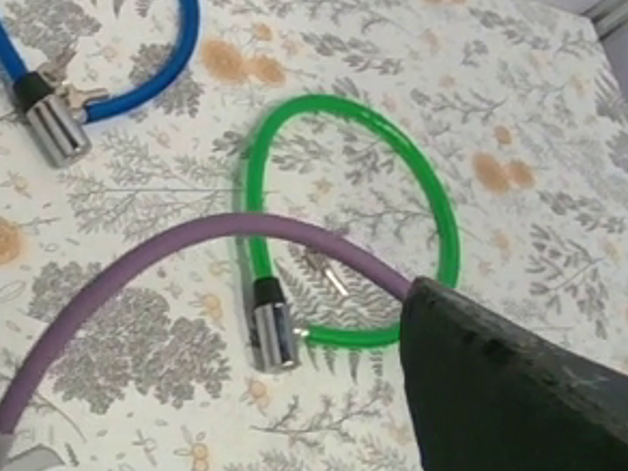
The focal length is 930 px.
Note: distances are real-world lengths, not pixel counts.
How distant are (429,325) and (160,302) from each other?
0.432m

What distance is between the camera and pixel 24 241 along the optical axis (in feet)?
1.693

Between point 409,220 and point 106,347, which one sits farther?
point 409,220

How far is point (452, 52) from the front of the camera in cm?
87.5

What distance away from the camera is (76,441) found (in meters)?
0.483

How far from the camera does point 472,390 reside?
123mm

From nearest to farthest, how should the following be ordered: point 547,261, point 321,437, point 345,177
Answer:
point 321,437 → point 345,177 → point 547,261

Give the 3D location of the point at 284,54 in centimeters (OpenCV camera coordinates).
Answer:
(-2.5, -14.3, 73.4)

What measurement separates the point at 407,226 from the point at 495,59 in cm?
26.4

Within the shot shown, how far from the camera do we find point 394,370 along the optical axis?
0.651m

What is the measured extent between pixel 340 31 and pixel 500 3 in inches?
9.67

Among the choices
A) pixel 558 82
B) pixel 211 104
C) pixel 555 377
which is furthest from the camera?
pixel 558 82

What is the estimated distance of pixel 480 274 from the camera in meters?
0.751

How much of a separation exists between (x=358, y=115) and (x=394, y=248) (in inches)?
4.47

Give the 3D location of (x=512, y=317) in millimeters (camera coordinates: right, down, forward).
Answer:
(146, 61, 751)

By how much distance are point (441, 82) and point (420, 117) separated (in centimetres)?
5.8

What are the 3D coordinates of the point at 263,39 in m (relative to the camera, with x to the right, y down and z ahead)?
(-0.041, -0.153, 0.724)

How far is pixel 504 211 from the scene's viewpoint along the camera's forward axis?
80.7cm

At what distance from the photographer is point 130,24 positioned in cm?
64.5

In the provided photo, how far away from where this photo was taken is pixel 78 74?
1.954 feet

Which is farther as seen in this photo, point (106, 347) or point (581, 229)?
point (581, 229)

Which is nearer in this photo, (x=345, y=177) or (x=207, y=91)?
(x=207, y=91)

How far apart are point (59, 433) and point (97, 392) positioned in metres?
0.034
